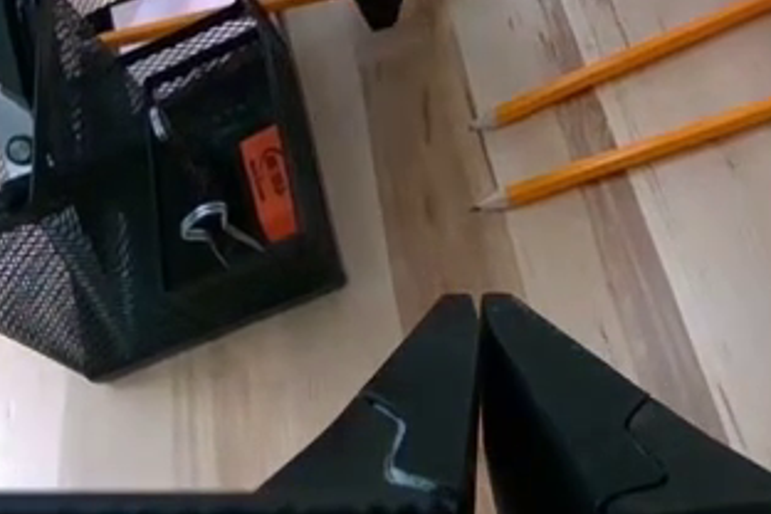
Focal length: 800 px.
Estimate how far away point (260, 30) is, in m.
0.317
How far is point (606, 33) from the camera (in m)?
0.308
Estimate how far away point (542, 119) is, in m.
0.298
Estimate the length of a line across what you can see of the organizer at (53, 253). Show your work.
True span: about 12.5 cm
Edge pixels: (30, 13), (169, 351)
Span in the image = sqrt((169 - 30)^2 + (351 - 13)^2) = 365 px
